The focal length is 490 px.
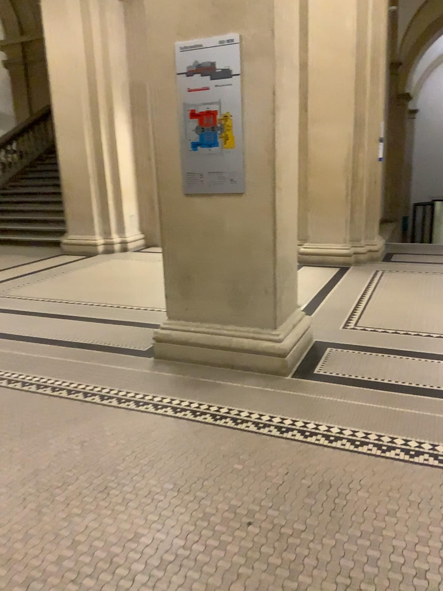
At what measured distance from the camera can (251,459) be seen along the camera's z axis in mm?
2309

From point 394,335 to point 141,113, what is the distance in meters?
2.49

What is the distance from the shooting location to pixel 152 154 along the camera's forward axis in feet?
10.8

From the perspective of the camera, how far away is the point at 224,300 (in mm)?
3330

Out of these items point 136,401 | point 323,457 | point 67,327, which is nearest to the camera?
point 323,457

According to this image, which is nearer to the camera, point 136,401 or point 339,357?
point 136,401

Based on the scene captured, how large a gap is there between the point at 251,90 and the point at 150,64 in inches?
28.5

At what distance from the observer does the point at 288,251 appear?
11.4 feet

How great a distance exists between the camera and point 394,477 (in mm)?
2137

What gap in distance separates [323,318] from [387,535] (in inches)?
101

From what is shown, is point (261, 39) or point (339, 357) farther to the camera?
point (339, 357)

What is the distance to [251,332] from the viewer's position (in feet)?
10.9

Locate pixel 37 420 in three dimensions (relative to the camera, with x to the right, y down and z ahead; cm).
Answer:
(-103, 73, 274)

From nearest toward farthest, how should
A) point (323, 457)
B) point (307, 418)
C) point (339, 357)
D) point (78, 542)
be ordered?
1. point (78, 542)
2. point (323, 457)
3. point (307, 418)
4. point (339, 357)

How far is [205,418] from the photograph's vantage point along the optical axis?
2703 millimetres

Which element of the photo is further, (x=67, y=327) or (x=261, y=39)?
(x=67, y=327)

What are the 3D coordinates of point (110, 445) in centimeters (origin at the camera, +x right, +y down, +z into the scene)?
(-55, 78, 246)

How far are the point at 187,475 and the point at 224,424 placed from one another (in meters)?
0.47

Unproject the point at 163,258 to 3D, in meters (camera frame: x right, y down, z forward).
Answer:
(-0.39, -0.21, 3.42)

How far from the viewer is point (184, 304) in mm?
3453

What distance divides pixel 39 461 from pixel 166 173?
1906mm

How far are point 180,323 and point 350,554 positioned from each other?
2026mm

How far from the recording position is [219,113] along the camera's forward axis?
3.01 m
